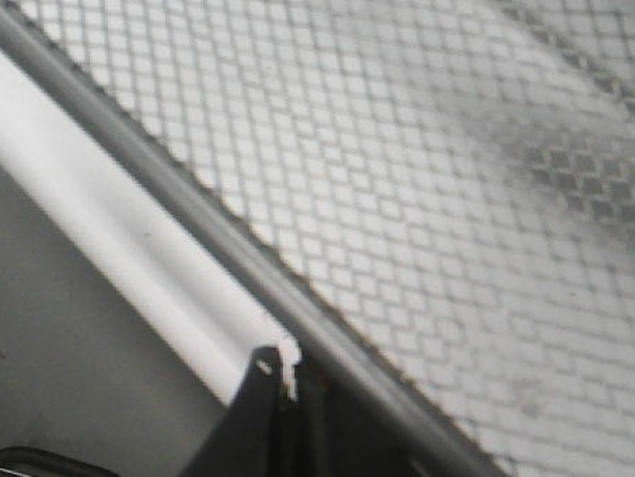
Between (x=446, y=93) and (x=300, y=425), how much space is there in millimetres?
144

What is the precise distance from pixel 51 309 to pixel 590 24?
34.80 inches

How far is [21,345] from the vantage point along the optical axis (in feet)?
3.083

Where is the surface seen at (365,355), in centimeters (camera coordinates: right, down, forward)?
(0.9, 2.3, 13.6)

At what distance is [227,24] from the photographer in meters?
0.215

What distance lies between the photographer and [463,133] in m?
0.209

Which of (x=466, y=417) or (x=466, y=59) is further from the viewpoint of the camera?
(x=466, y=59)

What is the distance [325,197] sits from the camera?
0.656 feet

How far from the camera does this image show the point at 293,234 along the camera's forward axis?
0.634 ft

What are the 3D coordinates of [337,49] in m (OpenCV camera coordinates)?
(0.006, -0.059, 0.216)

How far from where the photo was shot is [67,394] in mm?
922

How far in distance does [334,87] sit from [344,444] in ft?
0.483

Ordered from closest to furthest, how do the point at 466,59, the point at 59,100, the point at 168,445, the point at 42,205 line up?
the point at 59,100, the point at 42,205, the point at 466,59, the point at 168,445

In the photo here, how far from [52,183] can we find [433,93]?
0.116 meters

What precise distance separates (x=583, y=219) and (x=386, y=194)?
5.7 centimetres

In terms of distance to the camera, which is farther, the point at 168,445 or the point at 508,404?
the point at 168,445

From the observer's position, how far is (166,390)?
3.037 feet

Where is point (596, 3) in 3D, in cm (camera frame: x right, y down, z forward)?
(8.6, -7.3, 21.8)

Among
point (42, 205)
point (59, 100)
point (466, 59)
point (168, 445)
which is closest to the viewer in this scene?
point (59, 100)

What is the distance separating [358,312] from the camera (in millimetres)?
189

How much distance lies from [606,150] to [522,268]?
0.149 feet

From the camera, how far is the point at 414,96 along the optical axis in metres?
0.212
